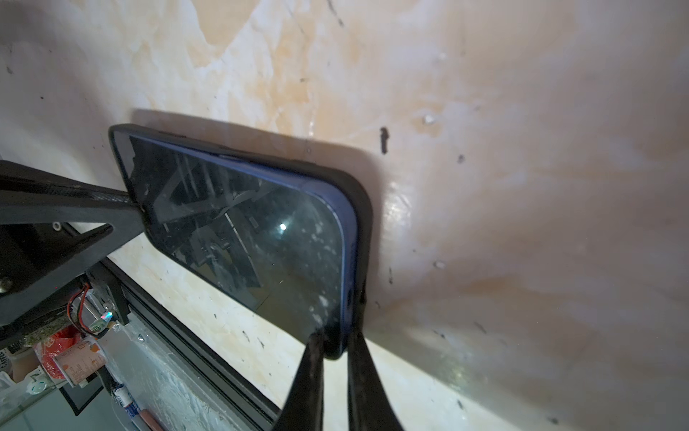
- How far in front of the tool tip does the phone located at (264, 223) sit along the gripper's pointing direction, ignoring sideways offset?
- 13 mm
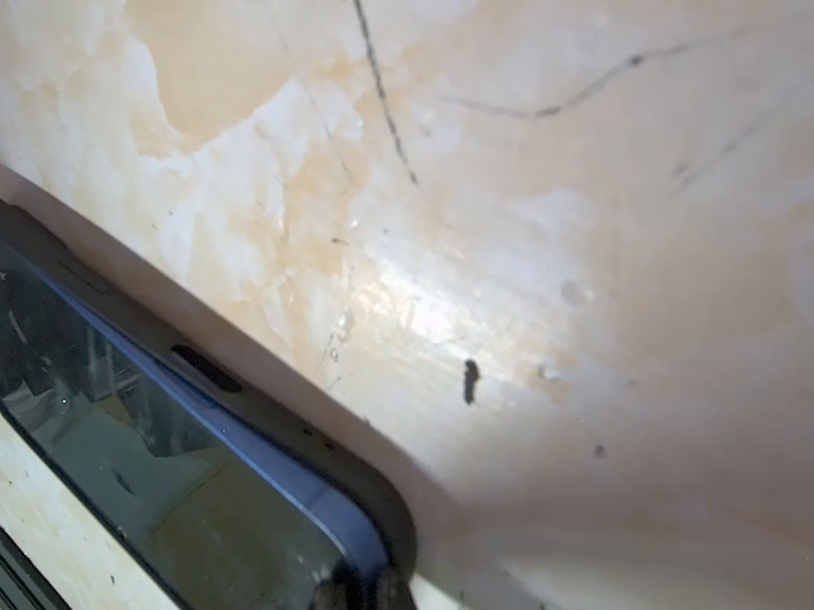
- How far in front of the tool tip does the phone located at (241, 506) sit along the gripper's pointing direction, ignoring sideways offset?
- 17 mm
